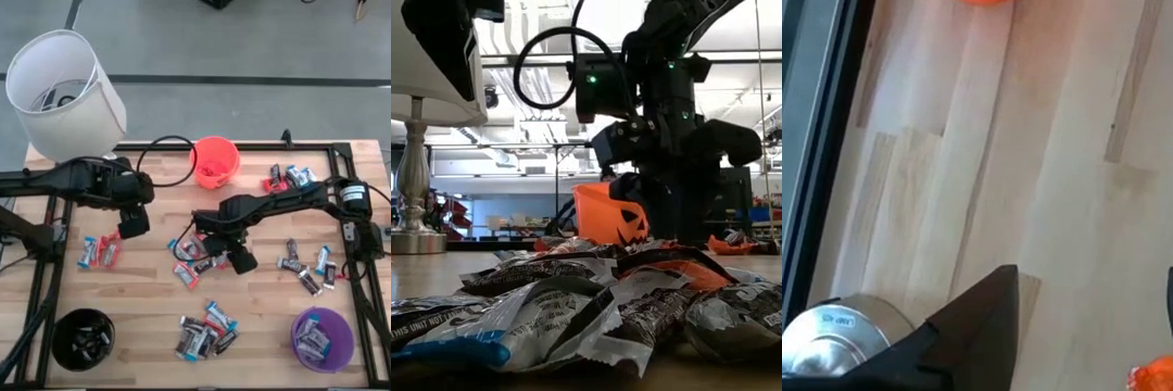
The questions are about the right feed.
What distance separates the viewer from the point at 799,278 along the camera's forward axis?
1.367ft

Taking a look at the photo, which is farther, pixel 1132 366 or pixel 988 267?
pixel 988 267

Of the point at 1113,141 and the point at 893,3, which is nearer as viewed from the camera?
the point at 1113,141

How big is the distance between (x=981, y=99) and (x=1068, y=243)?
0.131 metres

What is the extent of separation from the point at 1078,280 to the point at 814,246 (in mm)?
239

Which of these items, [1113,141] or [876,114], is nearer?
[1113,141]

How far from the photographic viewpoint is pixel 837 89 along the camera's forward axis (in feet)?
1.312

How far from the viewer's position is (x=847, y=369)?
1.143 feet

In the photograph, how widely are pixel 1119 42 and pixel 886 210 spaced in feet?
0.753

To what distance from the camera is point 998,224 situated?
13.58 inches

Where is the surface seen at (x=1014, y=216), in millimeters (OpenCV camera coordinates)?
(29, 16, 339)

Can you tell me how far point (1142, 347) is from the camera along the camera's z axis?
29.2cm

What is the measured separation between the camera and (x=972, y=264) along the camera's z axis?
1.161 ft

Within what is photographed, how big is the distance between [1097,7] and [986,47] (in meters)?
0.090

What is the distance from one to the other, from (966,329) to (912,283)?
31.4 centimetres

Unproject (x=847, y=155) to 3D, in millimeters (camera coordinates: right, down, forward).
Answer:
(-110, -34, 413)

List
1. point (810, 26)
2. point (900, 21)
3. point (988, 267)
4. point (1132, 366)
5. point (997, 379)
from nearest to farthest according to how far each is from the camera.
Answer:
point (997, 379) → point (1132, 366) → point (988, 267) → point (900, 21) → point (810, 26)

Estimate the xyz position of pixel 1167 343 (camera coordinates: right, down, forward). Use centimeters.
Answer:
(12.8, 10.0, 28.4)

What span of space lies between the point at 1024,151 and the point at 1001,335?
0.865 feet

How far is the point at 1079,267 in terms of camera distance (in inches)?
12.38

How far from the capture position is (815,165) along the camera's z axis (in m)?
0.407

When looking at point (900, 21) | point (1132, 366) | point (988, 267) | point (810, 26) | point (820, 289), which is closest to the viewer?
point (1132, 366)

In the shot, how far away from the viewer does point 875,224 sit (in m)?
0.397
